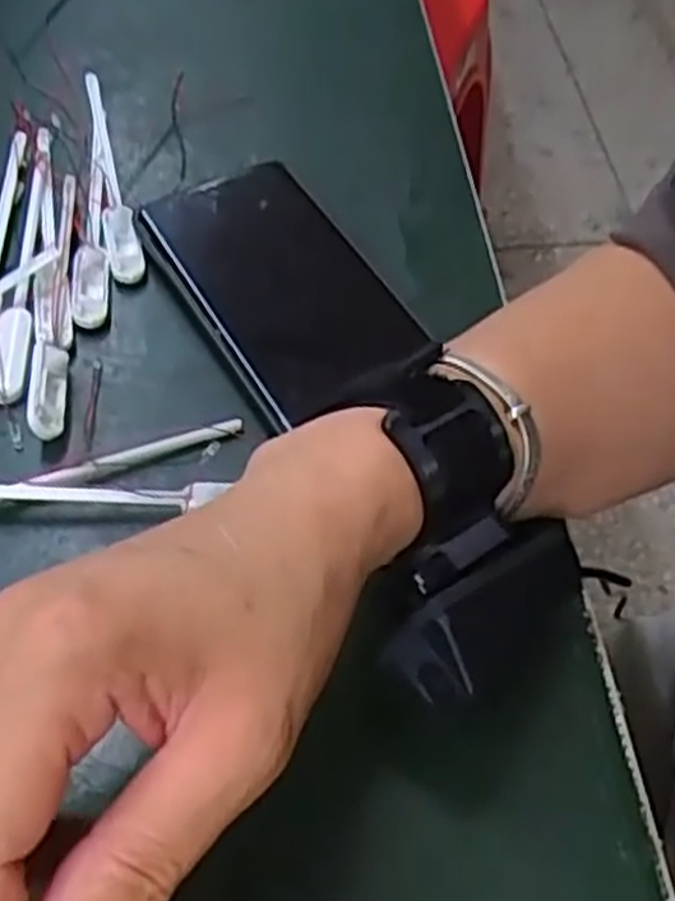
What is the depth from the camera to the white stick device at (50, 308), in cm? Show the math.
Opposite edges: (65, 175), (49, 442)
Actual size parallel to the image plane ≈ 11.0 cm
Size in the image = √((65 − 49)² + (442 − 175)²) = 267 px
Focal length ≈ 980 px
Depth = focal length × actual size / size in the image = 980 × 11.0 / 267 = 40.4 cm
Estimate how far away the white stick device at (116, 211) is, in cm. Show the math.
Opposite edges: (86, 71), (133, 284)
Actual size parallel to the image plane ≈ 10.0 cm
Size in the image = √((133 − 86)² + (284 − 71)²) = 218 px
Depth = focal length × actual size / size in the image = 980 × 10.0 / 218 = 45.0 cm
